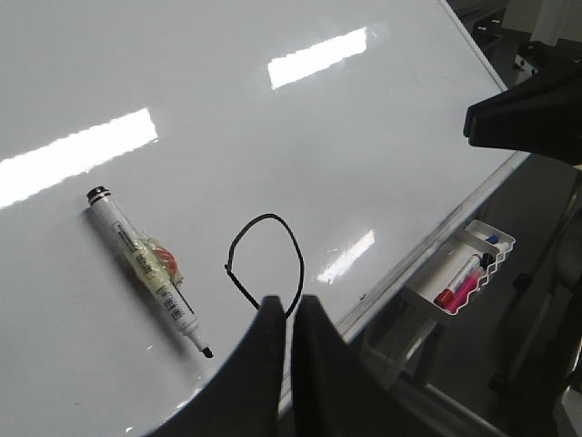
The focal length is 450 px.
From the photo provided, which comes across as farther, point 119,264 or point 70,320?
point 119,264

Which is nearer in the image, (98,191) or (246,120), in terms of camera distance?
(98,191)

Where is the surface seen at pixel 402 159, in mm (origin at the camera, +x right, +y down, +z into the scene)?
(131, -48, 531)

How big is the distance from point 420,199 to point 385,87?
0.151 m

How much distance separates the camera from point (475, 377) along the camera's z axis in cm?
142.6

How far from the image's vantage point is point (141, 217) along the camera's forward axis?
0.329 metres

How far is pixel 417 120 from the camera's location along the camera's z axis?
579 millimetres

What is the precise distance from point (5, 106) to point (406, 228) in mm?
379

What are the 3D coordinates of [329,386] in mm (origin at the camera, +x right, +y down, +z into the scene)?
(6, 30, 73)

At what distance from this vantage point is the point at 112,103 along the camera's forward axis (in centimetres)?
35.1

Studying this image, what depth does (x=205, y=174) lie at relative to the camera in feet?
1.222

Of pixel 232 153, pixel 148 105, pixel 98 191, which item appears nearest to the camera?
pixel 98 191

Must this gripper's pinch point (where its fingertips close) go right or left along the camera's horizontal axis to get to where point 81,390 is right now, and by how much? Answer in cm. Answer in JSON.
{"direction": "left", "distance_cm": 12.3}

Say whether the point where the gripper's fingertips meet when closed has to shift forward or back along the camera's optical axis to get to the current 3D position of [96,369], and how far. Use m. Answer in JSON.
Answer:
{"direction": "forward", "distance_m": 0.159}

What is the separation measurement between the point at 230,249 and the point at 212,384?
0.288m

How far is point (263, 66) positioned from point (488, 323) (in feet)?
4.877

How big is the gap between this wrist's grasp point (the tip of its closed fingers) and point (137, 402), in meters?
0.210

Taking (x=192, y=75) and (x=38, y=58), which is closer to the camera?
(x=38, y=58)

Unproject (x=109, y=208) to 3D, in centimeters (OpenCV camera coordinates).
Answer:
(-12.3, 0.6, 30.4)

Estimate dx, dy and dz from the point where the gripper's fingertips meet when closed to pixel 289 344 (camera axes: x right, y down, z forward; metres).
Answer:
(-0.001, 0.078, 0.230)

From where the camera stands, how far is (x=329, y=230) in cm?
42.6

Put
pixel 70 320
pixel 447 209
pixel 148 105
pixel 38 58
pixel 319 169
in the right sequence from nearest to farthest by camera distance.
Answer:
1. pixel 70 320
2. pixel 38 58
3. pixel 148 105
4. pixel 319 169
5. pixel 447 209

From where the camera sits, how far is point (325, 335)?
91 mm

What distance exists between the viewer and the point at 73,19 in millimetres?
360

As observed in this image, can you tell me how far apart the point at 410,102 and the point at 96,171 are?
1.340ft

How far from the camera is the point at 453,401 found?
1.276 metres

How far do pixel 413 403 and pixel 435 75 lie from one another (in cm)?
99.8
